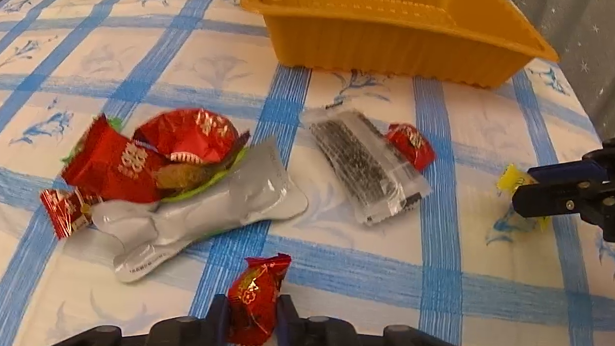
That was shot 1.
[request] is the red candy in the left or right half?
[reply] left
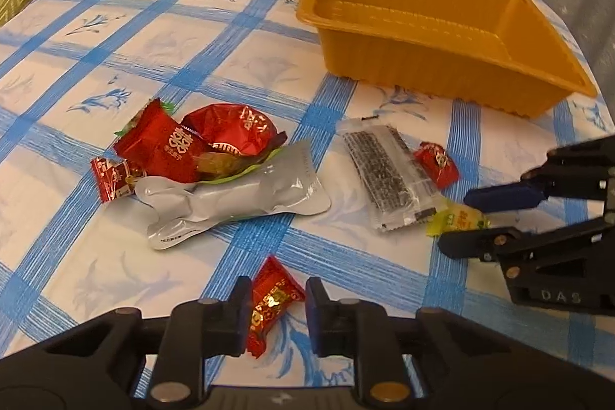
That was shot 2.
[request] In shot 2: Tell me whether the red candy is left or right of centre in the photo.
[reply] right
